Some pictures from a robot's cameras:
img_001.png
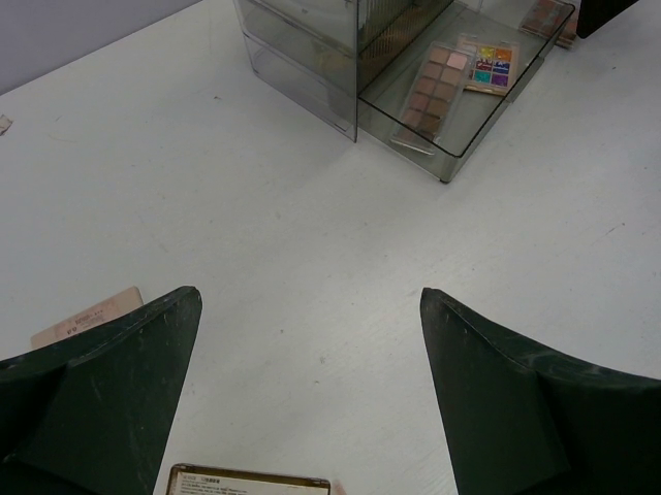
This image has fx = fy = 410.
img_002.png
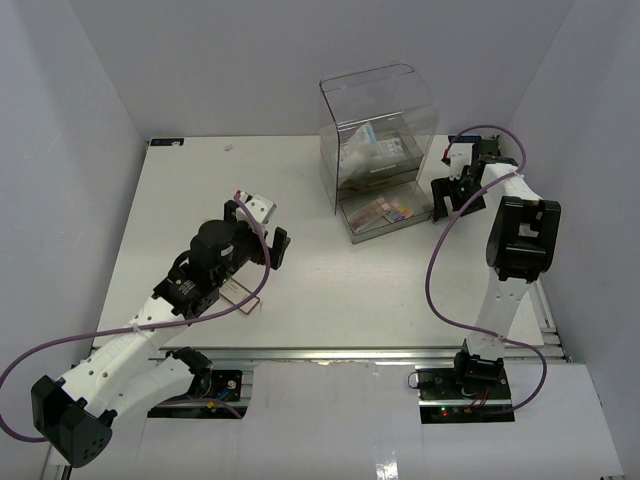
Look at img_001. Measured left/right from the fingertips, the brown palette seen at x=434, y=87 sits 12.4 centimeters right.
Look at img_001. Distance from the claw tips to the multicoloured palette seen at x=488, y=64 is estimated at 42.9 centimeters.
